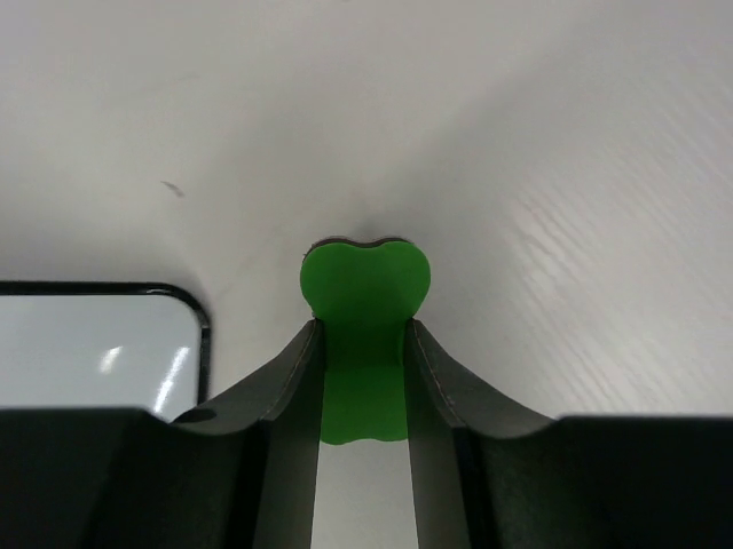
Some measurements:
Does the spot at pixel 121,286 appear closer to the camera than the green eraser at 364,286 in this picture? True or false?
False

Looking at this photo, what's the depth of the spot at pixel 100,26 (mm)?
I'd say 232 mm.

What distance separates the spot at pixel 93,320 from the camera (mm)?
I'd estimate 238 mm.

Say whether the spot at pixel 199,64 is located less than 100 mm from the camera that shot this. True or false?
False

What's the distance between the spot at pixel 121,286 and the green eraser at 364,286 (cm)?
roughly 15.7 cm

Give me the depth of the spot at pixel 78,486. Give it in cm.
Looks like 3.1 cm.

